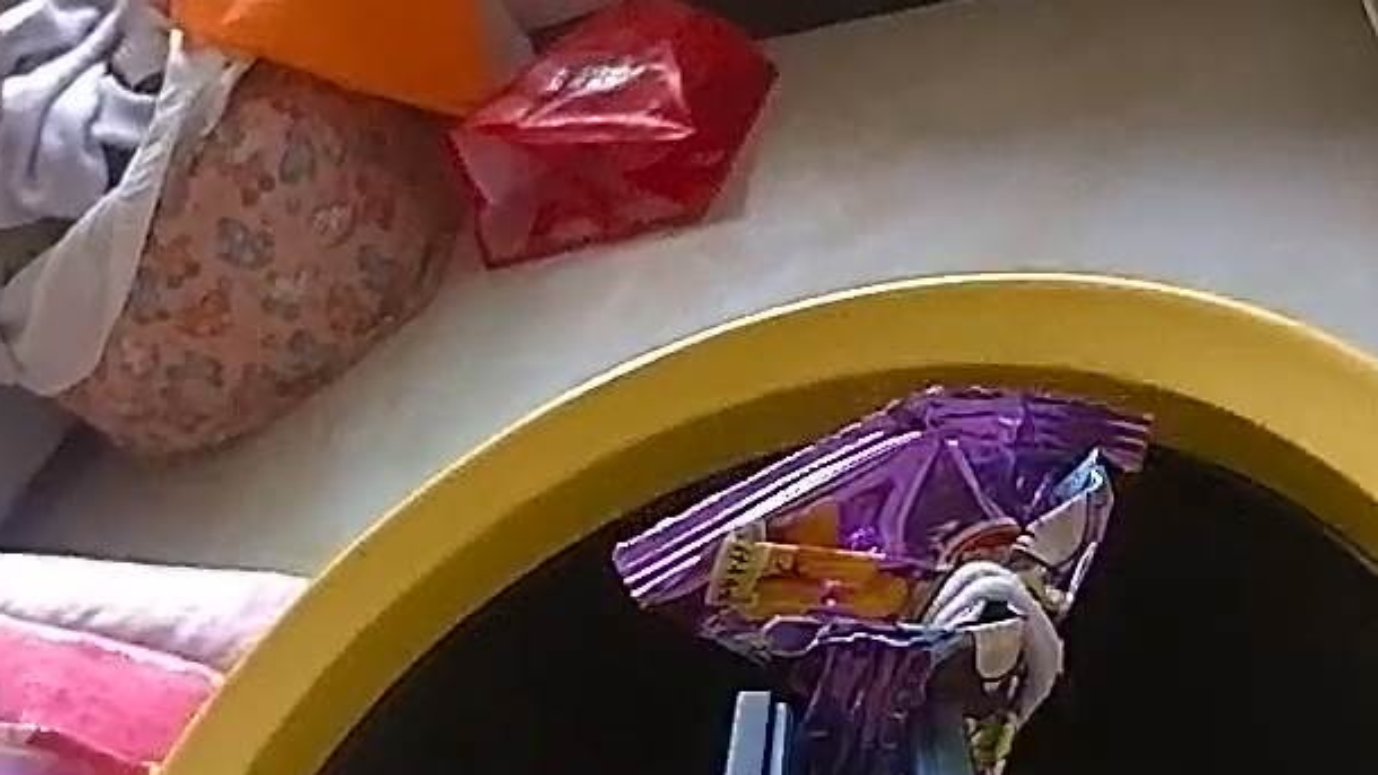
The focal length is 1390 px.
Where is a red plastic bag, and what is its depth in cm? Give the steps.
Pixel: (622, 134)
Opposite edges: (456, 162), (773, 80)
Size in the image = sqrt((773 - 456)^2 + (162 - 80)^2) = 327 px
Physical size ≈ 36.0 cm
Depth = focal length * physical size / size in the image = 1390 * 36.0 / 327 = 153.0 cm
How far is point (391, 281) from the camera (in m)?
1.510
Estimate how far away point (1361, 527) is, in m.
0.192
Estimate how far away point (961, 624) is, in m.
0.133
